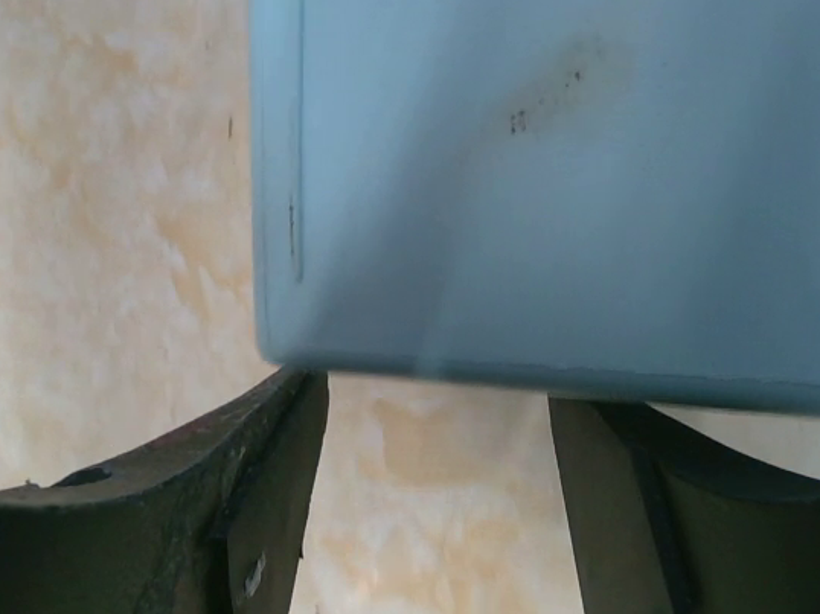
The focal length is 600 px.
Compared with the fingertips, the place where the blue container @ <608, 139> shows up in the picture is higher.
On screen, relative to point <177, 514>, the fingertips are higher.
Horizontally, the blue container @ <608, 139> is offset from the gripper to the right.
